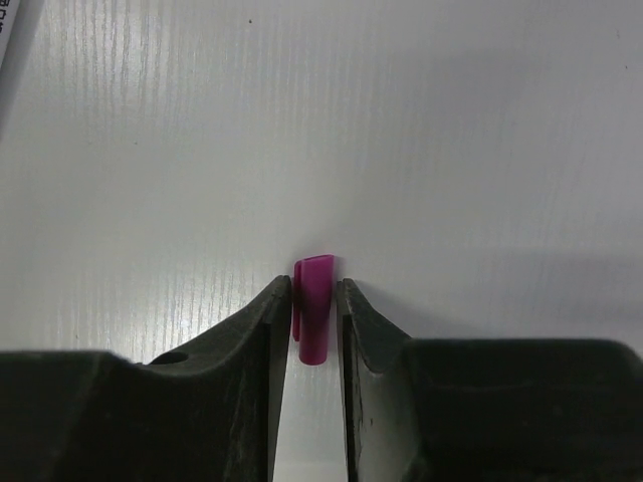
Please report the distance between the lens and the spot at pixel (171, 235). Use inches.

5.9

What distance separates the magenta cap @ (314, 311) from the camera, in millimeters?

147

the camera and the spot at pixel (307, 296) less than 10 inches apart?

yes

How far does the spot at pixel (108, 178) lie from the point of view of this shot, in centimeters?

14.7

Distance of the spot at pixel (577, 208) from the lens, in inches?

5.7

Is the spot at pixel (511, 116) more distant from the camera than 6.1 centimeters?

yes

